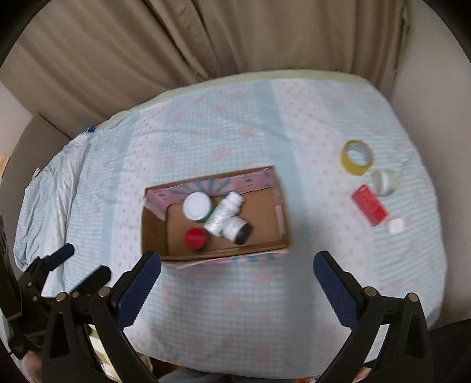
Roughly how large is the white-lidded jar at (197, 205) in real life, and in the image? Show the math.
Real size ≈ 7.2 cm
Opposite edges: (190, 220), (204, 193)
Size in pixels = √((204 - 190)² + (220 - 193)²) = 30 px
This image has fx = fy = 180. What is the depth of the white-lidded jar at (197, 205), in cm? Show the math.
Depth = focal length · real size / size in pixels = 180 · 7.2 / 30 = 43.2 cm
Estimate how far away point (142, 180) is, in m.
0.557
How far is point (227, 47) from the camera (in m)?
0.615
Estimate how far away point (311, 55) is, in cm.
56.4
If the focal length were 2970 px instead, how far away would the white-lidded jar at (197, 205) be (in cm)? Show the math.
Depth = focal length · real size / size in pixels = 2970 · 7.2 / 30 = 712.8 cm
